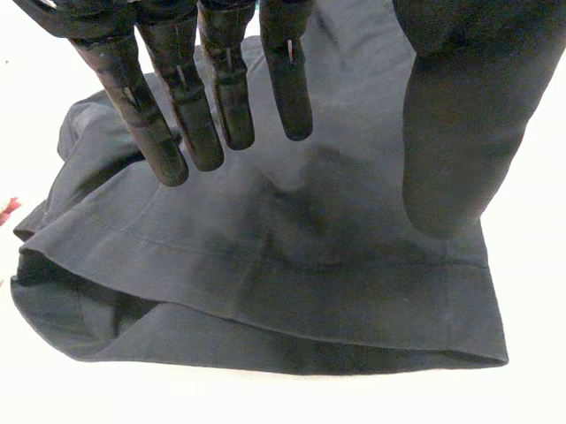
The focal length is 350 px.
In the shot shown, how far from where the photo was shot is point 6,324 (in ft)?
0.991

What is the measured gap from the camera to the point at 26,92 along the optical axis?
673 mm

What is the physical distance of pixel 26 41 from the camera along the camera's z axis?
0.666 m

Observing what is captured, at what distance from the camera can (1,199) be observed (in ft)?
1.670

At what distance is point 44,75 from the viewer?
27.23 inches

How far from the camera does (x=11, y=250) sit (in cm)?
41.4

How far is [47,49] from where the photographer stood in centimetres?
69.1

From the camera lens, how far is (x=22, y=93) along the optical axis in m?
0.667

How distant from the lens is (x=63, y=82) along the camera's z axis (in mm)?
716
